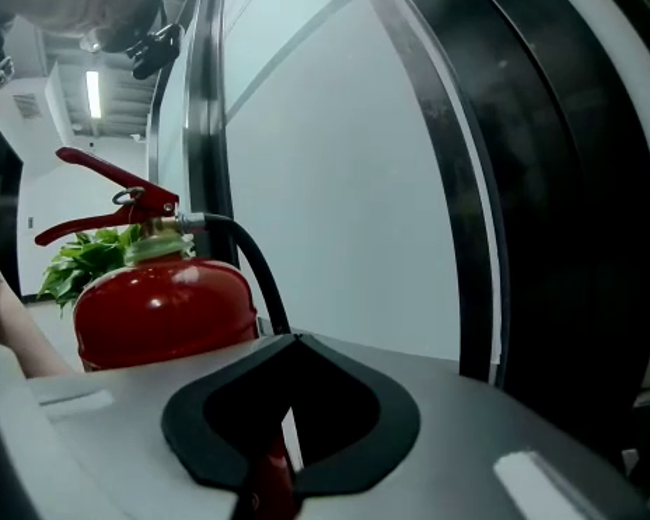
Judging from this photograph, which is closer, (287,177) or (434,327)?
(434,327)

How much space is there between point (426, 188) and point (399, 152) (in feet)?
0.19

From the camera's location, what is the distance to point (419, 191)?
0.24 metres

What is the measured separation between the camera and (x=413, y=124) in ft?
0.72

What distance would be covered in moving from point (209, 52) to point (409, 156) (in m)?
0.96

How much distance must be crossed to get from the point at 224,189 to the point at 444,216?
0.57m

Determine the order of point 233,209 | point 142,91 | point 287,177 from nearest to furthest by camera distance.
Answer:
point 287,177
point 233,209
point 142,91

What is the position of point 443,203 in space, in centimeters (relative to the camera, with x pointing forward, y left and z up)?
(22.1, -13.5, 6.1)

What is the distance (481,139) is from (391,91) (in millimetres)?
130

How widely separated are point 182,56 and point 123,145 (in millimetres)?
2644

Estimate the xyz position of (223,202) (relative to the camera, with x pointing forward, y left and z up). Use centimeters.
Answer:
(57.1, 30.1, 16.8)

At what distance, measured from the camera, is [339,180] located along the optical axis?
309mm

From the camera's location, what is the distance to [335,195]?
31.9 cm

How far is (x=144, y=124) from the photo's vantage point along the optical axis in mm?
2350

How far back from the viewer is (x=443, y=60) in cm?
17.2

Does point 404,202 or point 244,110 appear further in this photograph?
point 244,110

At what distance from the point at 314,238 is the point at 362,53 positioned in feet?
1.01

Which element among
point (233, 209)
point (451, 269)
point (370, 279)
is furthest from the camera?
point (233, 209)

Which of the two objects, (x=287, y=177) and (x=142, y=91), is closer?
(x=287, y=177)

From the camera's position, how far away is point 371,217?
0.29 meters

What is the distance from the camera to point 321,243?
1.171 ft

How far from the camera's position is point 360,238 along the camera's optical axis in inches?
12.02

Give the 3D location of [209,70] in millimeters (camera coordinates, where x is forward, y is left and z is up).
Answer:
(560, 435, 726)
